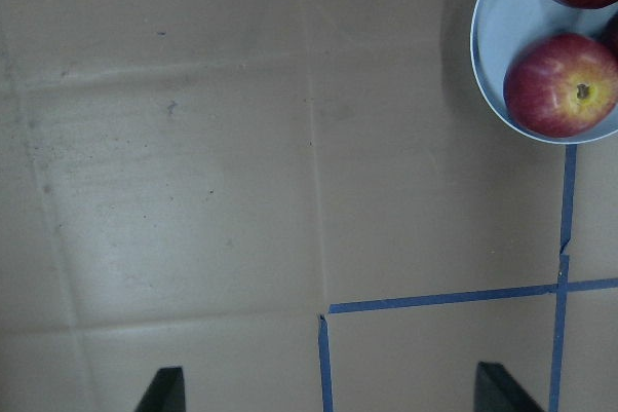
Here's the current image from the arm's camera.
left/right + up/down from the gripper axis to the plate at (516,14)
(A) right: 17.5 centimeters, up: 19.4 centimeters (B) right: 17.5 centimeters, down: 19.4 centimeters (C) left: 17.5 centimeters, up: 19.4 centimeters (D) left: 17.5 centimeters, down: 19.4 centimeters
(A)
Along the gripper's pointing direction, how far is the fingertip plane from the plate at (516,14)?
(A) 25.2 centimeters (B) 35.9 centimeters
(A)
